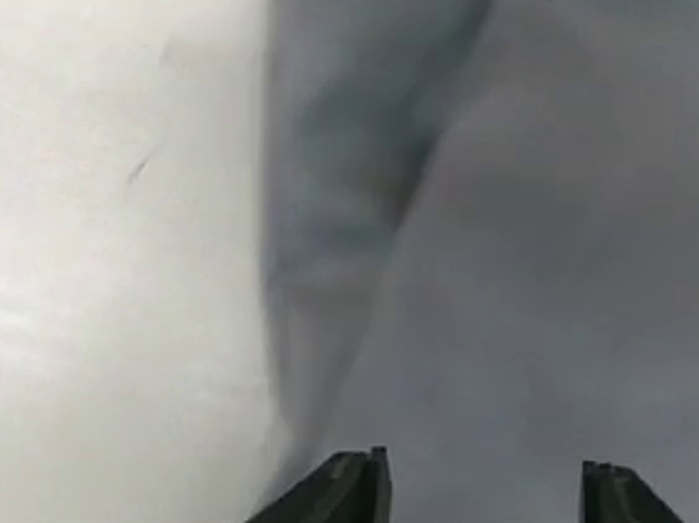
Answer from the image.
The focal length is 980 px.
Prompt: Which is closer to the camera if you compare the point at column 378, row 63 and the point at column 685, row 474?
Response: point at column 378, row 63

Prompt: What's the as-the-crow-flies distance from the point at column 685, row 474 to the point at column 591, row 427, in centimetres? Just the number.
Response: 3.3

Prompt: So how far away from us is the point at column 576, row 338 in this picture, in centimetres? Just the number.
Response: 24.3

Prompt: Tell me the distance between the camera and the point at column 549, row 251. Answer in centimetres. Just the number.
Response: 23.6

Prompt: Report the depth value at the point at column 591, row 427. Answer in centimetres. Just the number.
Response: 25.2

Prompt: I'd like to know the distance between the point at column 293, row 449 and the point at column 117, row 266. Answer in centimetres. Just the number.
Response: 6.3

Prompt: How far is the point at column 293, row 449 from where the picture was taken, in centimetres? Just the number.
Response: 25.4

